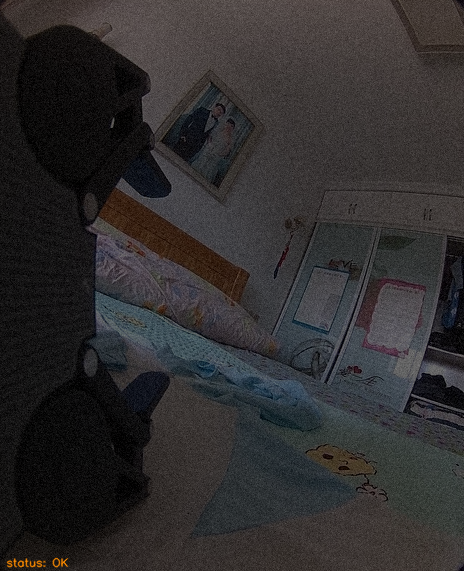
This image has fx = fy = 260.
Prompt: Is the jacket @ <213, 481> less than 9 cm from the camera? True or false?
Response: false

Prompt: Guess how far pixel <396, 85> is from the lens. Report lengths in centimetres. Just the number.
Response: 128

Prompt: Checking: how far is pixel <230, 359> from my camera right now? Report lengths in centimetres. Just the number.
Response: 74

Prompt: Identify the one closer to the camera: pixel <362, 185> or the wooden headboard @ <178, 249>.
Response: wooden headboard @ <178, 249>

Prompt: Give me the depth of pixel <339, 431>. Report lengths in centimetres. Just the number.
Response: 33

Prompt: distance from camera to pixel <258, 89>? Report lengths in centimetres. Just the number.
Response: 196

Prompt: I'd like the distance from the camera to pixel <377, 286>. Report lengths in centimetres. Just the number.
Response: 215

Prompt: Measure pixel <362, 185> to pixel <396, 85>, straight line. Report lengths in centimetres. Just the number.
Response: 134

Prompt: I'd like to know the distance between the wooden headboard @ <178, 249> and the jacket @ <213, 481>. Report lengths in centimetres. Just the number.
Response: 161

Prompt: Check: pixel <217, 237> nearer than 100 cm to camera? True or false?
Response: false

